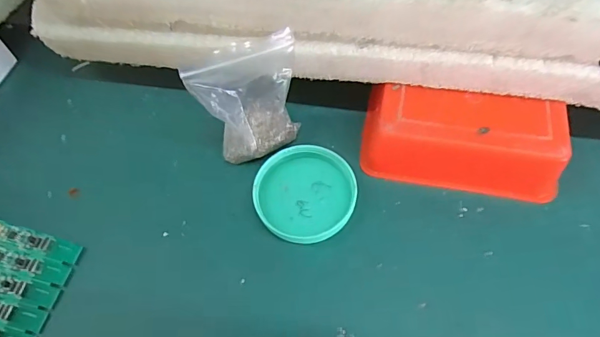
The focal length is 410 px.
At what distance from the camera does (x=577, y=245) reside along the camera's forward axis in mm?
249

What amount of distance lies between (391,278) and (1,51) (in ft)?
1.16

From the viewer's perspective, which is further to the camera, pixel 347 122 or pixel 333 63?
pixel 347 122

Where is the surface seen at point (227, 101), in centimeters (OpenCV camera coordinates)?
(-4.7, -4.3, 26.6)

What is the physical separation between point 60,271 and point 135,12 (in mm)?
170

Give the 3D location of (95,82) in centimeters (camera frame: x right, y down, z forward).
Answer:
(-16.8, -7.1, 34.2)

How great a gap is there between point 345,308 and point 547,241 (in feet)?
0.44

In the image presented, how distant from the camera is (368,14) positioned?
0.748 ft

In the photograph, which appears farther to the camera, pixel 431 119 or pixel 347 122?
pixel 347 122

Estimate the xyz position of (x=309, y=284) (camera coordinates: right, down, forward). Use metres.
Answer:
(0.006, 0.071, 0.249)

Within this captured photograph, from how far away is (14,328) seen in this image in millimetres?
241

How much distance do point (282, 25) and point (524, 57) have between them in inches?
5.63

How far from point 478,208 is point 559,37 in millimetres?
110

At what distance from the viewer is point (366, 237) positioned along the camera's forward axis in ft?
0.86

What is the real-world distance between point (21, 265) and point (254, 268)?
0.14m

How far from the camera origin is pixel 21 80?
34.9cm

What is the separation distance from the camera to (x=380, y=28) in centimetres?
23.8

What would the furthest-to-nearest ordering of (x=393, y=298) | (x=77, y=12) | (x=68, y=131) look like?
(x=68, y=131) → (x=77, y=12) → (x=393, y=298)

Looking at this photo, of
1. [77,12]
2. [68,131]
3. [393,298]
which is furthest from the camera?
[68,131]

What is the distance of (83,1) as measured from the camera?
0.27 meters

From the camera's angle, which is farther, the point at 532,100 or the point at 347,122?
the point at 347,122

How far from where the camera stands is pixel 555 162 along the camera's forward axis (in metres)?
0.24

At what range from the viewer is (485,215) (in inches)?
10.35
